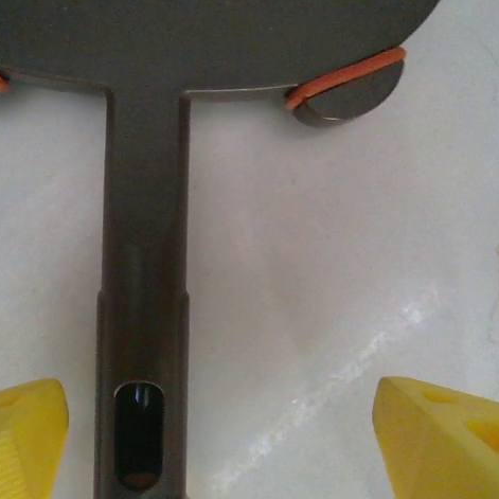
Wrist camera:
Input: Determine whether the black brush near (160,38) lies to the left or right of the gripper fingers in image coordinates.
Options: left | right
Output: left
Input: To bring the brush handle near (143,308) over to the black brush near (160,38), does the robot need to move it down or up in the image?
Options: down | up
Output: up
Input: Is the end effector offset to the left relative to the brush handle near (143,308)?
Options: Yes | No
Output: No
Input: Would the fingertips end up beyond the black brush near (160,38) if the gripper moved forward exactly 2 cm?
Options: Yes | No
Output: No
